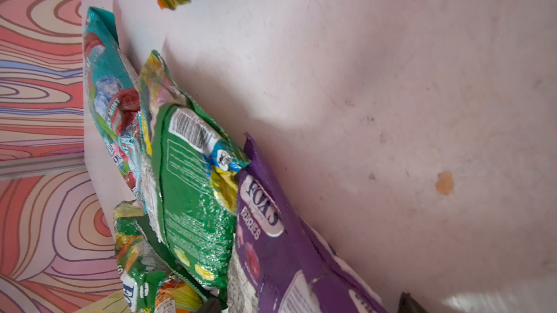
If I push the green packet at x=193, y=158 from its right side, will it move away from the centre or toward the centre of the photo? away from the centre
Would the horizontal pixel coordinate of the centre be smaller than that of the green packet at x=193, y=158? no
